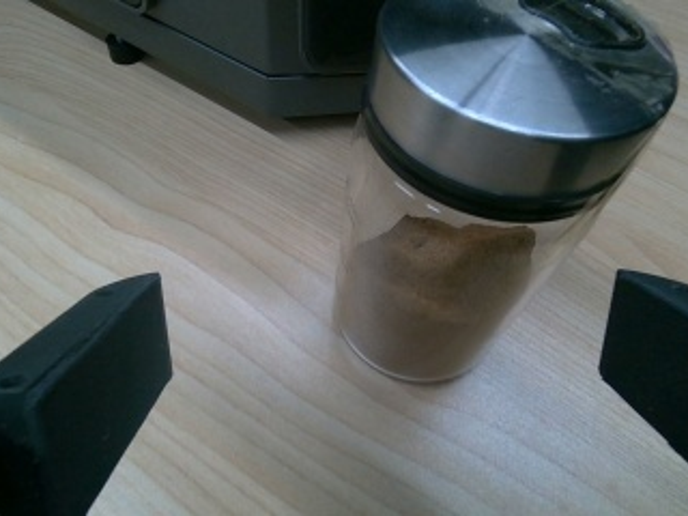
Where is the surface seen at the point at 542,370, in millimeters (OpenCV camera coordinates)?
(68, 39, 160)

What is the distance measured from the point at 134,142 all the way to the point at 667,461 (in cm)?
23.1

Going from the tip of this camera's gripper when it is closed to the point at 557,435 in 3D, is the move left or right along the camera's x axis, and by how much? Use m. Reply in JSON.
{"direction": "right", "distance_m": 0.060}

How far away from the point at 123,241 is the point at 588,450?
0.17 m

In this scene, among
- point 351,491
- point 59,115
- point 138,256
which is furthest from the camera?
point 59,115

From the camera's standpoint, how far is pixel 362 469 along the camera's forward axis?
0.449ft

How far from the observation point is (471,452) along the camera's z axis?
0.14 m

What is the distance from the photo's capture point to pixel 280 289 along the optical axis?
0.549 feet

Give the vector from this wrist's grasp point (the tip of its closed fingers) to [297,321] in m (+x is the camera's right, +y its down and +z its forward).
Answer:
(-0.024, 0.015, 0.049)

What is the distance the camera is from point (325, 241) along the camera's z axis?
182 mm

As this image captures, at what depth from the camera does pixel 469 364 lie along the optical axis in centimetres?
14.5

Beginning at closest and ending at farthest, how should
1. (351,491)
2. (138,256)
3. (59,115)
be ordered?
1. (351,491)
2. (138,256)
3. (59,115)

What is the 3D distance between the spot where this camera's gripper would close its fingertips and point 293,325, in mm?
57

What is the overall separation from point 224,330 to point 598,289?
0.467 feet

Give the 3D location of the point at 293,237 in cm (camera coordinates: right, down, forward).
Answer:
(-2.0, -0.8, 18.1)

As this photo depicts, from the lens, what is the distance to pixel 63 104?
21.2cm

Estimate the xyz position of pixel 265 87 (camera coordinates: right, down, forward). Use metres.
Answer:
(-0.033, -0.071, 0.194)

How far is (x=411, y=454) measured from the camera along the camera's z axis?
141 mm

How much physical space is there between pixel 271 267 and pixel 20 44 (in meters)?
0.19

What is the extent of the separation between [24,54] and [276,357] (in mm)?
206

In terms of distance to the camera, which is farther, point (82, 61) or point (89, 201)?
point (82, 61)

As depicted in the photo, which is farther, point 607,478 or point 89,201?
point 89,201

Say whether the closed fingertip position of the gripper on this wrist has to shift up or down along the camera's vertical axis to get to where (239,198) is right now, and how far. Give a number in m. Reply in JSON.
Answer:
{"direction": "up", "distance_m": 0.030}

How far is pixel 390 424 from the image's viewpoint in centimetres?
14.5

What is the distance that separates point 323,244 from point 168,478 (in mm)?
94

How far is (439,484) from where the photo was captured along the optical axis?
0.448 feet
